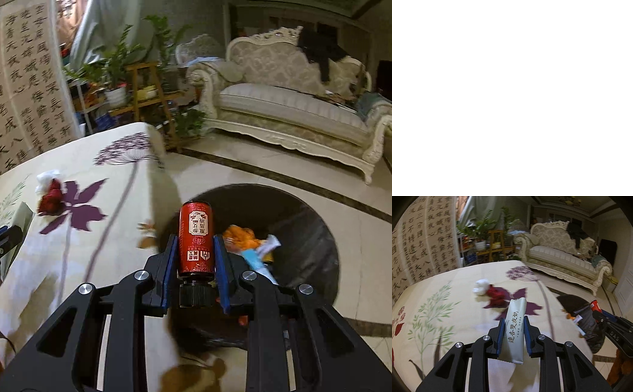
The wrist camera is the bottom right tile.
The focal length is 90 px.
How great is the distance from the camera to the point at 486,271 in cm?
34.5

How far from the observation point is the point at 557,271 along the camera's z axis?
4.665ft

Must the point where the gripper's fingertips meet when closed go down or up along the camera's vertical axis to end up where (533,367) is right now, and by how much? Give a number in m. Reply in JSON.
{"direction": "down", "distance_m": 0.080}

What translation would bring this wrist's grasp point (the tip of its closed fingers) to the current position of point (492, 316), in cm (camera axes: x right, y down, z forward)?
(-4.5, 0.5, 6.4)

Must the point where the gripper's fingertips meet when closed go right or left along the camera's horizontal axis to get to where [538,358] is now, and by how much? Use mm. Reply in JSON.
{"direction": "right", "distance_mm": 42}

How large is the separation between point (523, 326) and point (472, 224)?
140.9 centimetres

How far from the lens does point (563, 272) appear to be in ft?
4.53

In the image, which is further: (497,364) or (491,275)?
(491,275)

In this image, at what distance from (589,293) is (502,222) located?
2.09 metres

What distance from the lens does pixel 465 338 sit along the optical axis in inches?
5.86

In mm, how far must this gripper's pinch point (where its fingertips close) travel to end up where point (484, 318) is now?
85

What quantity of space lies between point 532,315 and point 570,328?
94mm

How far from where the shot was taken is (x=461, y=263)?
3.093ft

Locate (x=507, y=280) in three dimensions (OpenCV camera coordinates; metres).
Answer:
(-0.020, -0.053, 0.297)

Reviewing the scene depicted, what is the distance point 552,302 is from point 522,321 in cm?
14.6

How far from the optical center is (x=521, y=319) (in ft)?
0.38

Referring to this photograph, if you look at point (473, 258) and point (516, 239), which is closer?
point (473, 258)

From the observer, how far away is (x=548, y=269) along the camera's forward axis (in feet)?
4.87

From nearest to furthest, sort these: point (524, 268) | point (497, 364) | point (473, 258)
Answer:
point (497, 364), point (524, 268), point (473, 258)

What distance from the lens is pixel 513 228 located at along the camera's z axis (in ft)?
8.30

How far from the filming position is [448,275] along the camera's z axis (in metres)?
0.34

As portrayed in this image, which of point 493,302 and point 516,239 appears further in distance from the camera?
point 516,239

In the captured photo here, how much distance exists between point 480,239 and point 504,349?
4.426 feet

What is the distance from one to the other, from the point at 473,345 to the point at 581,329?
41.1 centimetres

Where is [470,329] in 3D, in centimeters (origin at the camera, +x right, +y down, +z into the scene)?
(-8.8, 6.5, 16.5)

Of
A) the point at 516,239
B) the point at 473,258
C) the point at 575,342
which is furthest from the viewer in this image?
the point at 516,239

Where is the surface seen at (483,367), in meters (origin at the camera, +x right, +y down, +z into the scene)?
(-0.019, 0.044, 0.044)
